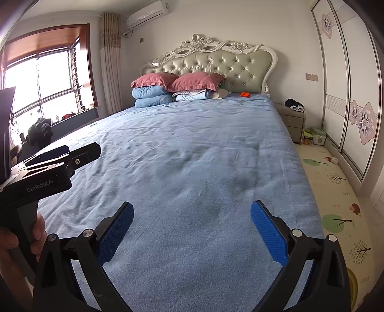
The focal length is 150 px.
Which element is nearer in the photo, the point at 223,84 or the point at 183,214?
the point at 183,214

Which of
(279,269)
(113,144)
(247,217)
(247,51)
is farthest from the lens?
(247,51)

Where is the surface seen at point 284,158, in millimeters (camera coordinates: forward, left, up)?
(332, -244, 9)

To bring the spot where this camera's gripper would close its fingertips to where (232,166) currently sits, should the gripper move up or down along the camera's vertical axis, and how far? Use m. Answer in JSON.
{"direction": "up", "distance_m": 0.026}

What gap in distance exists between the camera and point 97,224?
20.0 cm

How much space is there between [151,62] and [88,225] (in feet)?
8.529

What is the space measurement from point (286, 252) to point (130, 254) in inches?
7.02

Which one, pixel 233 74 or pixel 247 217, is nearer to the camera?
pixel 247 217

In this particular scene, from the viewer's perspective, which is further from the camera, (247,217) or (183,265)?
(247,217)

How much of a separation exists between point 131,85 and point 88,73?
93.4 centimetres

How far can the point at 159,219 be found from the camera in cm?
20.8

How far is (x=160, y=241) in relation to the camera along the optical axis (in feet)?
0.565

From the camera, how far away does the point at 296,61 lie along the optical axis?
4.026ft

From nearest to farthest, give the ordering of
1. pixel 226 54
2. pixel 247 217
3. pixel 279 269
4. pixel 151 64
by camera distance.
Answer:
1. pixel 279 269
2. pixel 247 217
3. pixel 226 54
4. pixel 151 64

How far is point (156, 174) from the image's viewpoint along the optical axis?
0.322 meters

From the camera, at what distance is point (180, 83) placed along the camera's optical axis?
157.9 centimetres

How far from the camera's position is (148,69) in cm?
208.9

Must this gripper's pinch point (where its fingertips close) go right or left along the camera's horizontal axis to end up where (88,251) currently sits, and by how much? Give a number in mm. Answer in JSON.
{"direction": "left", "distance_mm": 47}

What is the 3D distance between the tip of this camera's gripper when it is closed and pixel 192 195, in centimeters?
12.3

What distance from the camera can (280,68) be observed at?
4.574 ft

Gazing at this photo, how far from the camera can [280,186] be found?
244mm

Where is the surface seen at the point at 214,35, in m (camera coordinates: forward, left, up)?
(1.493, -0.320, 1.770)

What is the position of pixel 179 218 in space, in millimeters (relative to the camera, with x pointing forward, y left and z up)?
(207, 18, -84)

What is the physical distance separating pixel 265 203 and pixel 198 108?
94.8 centimetres

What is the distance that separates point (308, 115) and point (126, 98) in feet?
9.809

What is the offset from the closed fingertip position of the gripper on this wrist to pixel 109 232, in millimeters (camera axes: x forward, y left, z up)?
(-65, 45, -2)

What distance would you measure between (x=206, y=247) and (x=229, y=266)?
4.0 centimetres
